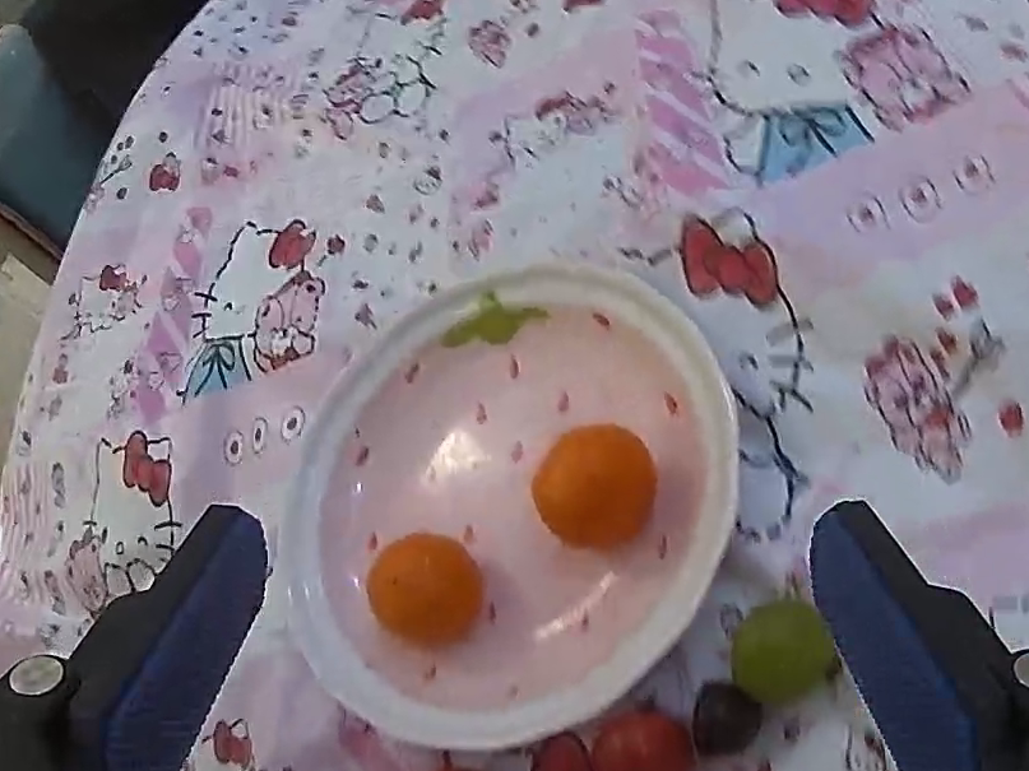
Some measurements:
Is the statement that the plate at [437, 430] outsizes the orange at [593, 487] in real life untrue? No.
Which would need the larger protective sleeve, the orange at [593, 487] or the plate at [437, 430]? The plate.
